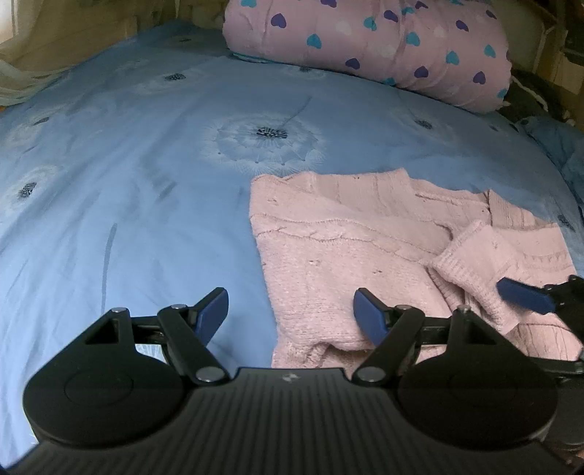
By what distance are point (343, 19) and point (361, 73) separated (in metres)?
0.167

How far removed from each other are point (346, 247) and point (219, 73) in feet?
1.945

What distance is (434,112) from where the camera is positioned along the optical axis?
589 mm

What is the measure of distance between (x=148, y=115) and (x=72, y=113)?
0.771 ft

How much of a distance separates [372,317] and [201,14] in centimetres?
158.3

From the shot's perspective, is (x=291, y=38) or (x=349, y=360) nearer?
(x=349, y=360)

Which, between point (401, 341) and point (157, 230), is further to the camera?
point (157, 230)

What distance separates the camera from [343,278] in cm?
18.5

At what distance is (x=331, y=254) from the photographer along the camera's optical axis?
198 millimetres

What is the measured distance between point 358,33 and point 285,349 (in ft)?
2.349

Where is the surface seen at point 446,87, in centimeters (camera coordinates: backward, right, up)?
(-60.4, 43.6, 40.0)

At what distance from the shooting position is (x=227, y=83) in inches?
20.87

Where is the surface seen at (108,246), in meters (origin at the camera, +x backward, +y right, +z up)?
(-0.218, -0.175, -0.016)

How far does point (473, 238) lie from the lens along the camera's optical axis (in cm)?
19.8

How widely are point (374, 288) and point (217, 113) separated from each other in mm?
377

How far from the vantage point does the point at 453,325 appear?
0.082 meters

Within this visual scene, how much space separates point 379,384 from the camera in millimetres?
57

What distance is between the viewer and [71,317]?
0.163 metres

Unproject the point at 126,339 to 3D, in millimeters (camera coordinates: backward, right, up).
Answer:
(-70, -53, -35)

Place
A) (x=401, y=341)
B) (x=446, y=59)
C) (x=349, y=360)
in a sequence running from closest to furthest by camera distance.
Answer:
(x=401, y=341), (x=349, y=360), (x=446, y=59)

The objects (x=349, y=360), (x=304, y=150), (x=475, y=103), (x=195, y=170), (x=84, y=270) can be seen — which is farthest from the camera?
(x=475, y=103)

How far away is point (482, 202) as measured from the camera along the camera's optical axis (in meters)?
0.315

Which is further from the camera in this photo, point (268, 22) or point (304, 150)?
point (268, 22)
